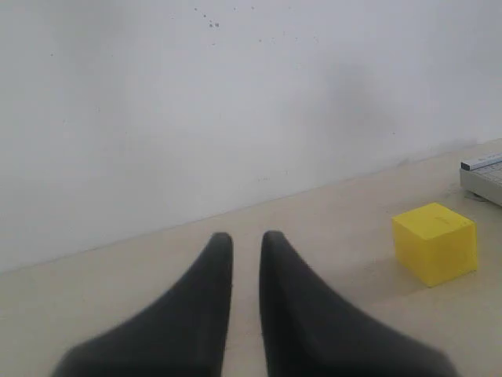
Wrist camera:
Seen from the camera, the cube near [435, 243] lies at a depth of 0.404 meters.
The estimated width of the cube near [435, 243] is 0.091 meters.
